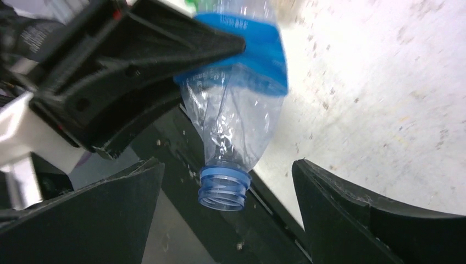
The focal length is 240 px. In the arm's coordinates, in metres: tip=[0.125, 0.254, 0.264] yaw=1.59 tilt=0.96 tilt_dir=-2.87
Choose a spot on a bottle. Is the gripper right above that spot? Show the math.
Bottle: at (235, 90)
Going straight down, the gripper lands at: (226, 160)
Gap right in the picture ≈ 0.001 m
Gap up in the picture ≈ 0.048 m
Picture right, in the arm's axes = (cos(yaw), sin(yaw)) = (cos(1.59), sin(1.59)) = (-0.019, 1.000)
Picture up, in the arm's axes = (-sin(yaw), cos(yaw)) = (-1.000, -0.019)
Move = gap right * picture right + gap up * picture up = 0.001 * (-0.019, 1.000) + 0.048 * (-1.000, -0.019) = (-0.048, 0.000) m
Goal = tip + move = (0.125, 0.254) + (-0.048, 0.000) = (0.077, 0.254) m
Distance to move = sqrt((-0.048)^2 + 0.000^2) = 0.048 m
Lined up (within 0.02 m)? 0.048 >= 0.02, so no
